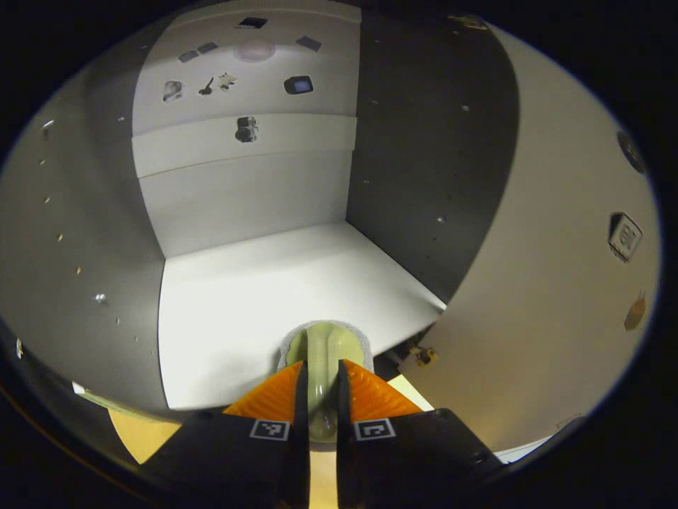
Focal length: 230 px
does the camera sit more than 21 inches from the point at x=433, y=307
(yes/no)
no
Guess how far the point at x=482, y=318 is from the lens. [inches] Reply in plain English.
It's roughly 8.8 inches from the lens.
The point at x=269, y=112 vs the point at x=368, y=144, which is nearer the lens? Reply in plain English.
Pretty sure it's the point at x=269, y=112.
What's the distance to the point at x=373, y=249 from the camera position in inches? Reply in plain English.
I'd estimate 15.7 inches.
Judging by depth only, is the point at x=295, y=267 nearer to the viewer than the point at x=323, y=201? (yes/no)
yes
